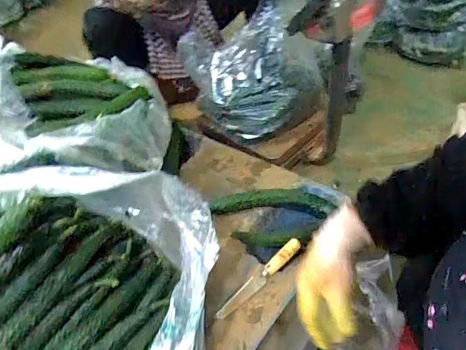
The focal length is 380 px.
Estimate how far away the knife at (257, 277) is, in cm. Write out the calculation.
Edges: (218, 319), (299, 241)
Real size across the view ≈ 20.5 cm
Size in pixels = sqrt((299 - 218)^2 + (319 - 241)^2) = 112 px
Distance = focal length * real size / size in pixels = 380 * 20.5 / 112 = 69.6 cm
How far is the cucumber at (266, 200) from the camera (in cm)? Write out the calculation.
Edges: (210, 202), (337, 207)
Real size across the view ≈ 27.1 cm
Size in pixels = sqrt((337 - 210)^2 + (207 - 202)^2) = 127 px
Distance = focal length * real size / size in pixels = 380 * 27.1 / 127 = 81.1 cm
